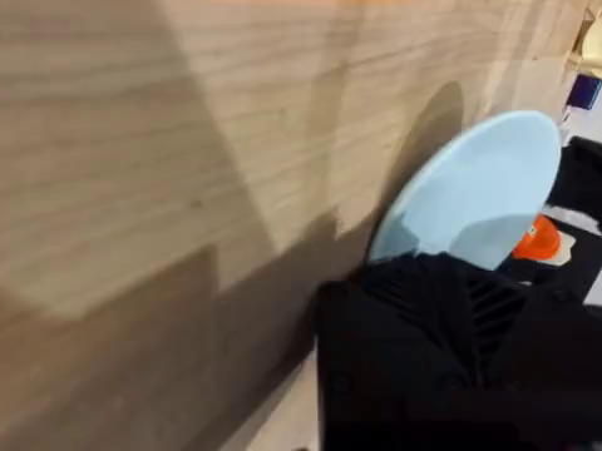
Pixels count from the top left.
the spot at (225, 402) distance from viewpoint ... 12.9 centimetres
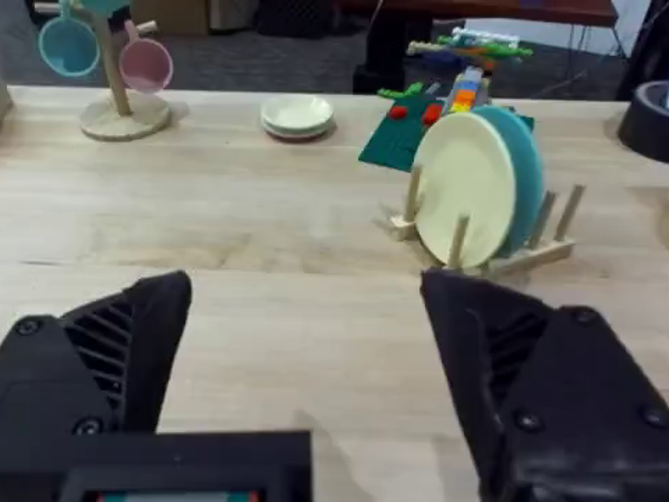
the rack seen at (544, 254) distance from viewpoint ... 41.9 centimetres
